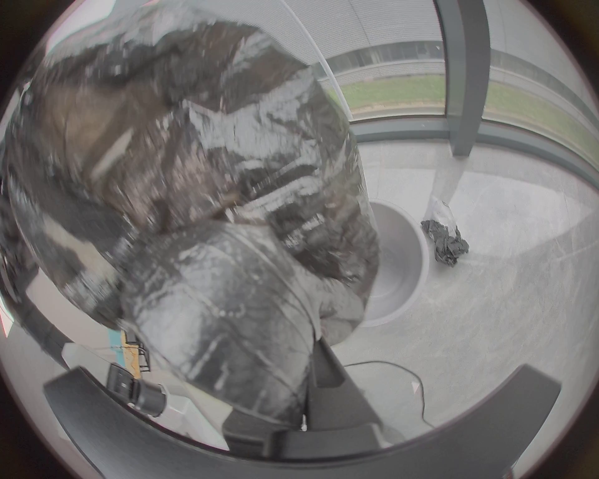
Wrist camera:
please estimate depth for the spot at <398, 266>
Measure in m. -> 0.366 meters
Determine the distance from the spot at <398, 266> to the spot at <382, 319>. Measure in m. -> 0.198 meters
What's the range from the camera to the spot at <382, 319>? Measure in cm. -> 22.1 centimeters
